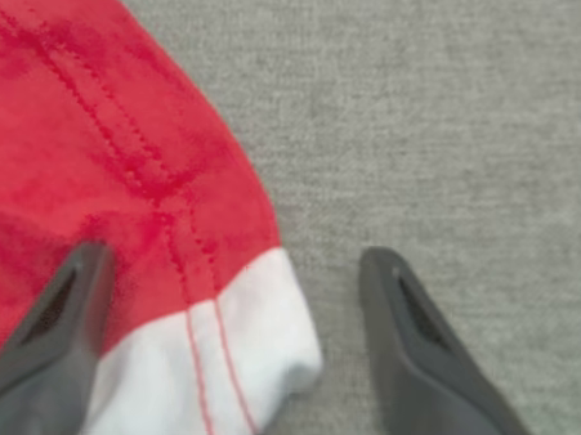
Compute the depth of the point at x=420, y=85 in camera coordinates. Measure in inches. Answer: About 5 inches.
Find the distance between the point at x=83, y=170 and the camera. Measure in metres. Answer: About 0.11 metres.
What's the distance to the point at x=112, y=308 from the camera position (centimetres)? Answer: About 10 centimetres.
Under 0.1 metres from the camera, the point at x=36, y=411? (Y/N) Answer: Y.
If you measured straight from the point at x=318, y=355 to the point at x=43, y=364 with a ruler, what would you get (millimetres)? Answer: About 38 millimetres.
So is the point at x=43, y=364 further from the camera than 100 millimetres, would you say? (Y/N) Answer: N.
